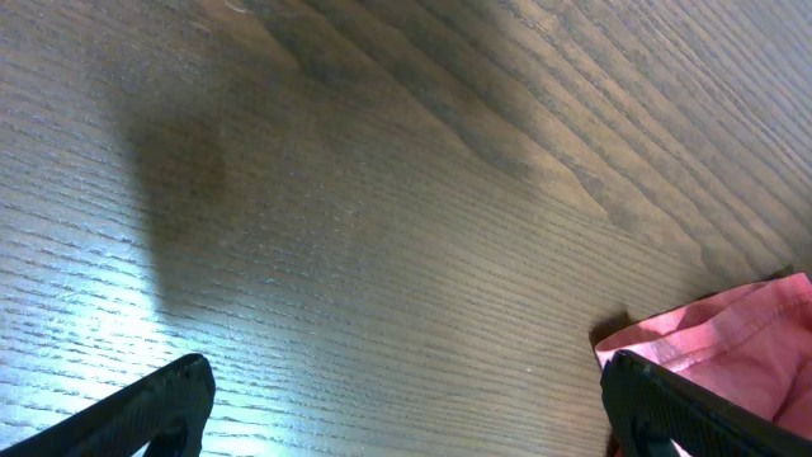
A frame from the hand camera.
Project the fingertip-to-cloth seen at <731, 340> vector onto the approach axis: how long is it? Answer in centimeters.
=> 12.9 cm
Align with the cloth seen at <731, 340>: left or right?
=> right
